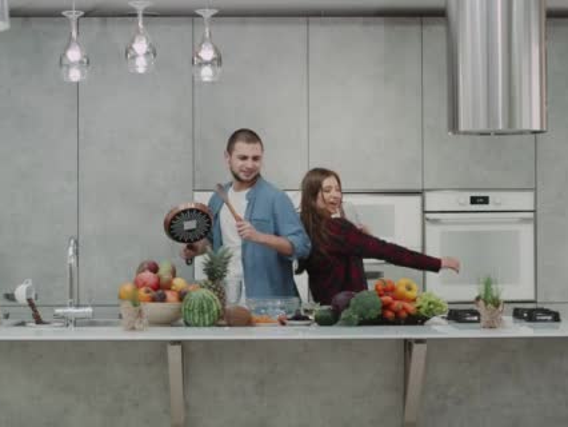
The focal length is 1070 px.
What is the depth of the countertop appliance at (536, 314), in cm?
443.8
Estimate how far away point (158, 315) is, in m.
4.21
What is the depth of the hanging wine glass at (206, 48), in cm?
431.2
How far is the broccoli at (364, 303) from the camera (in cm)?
418.4
